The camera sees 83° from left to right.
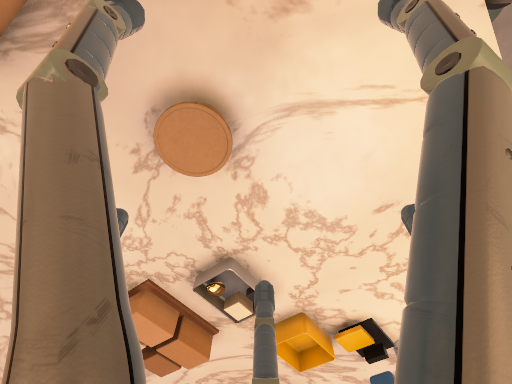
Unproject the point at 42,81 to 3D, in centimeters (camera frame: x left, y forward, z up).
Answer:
(4.4, 6.0, 2.3)

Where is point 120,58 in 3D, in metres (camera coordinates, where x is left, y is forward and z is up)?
(0.177, 0.377, 0.174)

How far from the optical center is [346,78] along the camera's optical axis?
0.386 metres

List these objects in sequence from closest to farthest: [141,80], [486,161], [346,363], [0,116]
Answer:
[486,161] → [141,80] → [0,116] → [346,363]

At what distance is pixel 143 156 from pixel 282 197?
0.233 m

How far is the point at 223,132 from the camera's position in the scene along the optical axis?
1.239ft

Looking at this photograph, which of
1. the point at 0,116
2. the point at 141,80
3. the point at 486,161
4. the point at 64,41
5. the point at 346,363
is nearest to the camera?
the point at 486,161

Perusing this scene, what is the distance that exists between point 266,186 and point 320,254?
0.185 metres

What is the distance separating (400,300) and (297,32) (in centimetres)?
56.9

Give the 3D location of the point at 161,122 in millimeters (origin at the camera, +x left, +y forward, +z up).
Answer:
(121, 370, 89)

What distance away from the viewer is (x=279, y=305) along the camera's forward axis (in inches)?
25.00

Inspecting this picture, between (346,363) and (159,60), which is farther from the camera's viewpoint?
(346,363)

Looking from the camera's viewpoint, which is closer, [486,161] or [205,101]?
[486,161]

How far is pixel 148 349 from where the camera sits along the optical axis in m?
0.655

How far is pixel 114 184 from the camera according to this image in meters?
0.477

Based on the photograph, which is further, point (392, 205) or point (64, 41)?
point (392, 205)

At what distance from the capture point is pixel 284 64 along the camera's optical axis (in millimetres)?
378

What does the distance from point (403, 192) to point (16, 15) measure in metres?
0.594

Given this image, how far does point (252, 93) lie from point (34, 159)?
1.224ft

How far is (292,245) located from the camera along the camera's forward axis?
0.543m

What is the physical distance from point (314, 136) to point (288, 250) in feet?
0.754

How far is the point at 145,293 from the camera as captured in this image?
1.930ft

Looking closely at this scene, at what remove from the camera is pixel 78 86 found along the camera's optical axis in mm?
63
